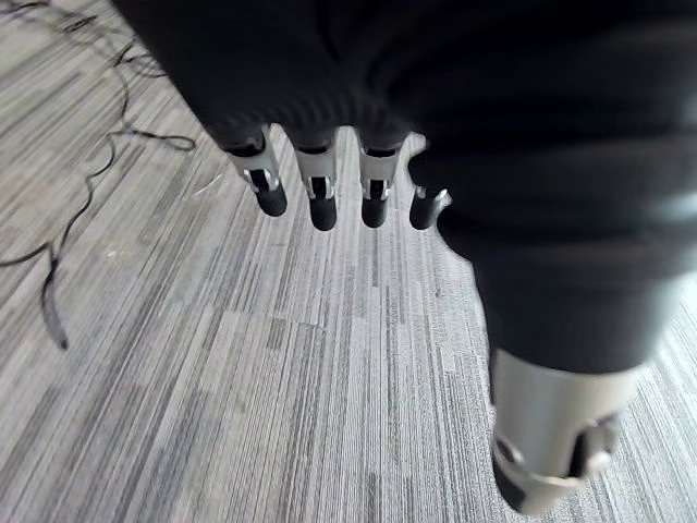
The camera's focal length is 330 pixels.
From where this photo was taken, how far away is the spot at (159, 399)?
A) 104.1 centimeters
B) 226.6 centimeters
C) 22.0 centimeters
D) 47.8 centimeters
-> D
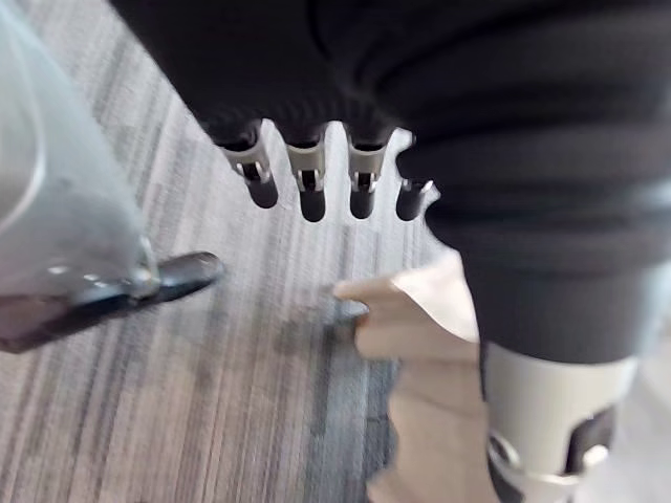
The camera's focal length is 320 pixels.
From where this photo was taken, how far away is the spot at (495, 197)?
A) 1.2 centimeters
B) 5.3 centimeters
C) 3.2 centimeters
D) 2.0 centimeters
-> B
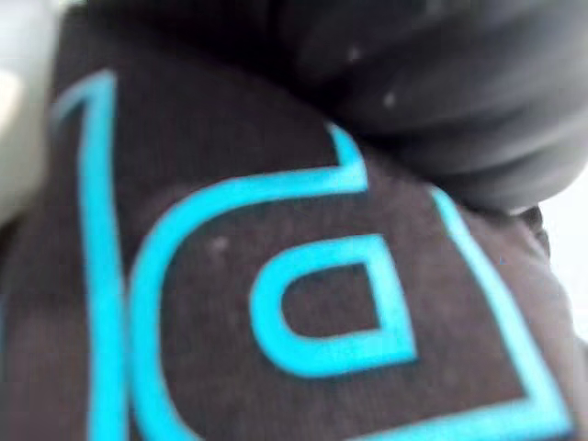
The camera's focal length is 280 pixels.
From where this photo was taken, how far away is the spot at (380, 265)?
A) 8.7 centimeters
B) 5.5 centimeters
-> B
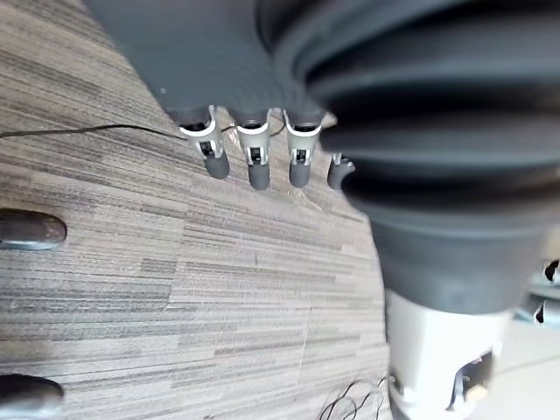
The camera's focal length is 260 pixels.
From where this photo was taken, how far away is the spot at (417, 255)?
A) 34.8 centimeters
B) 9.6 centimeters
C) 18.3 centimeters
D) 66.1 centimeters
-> B
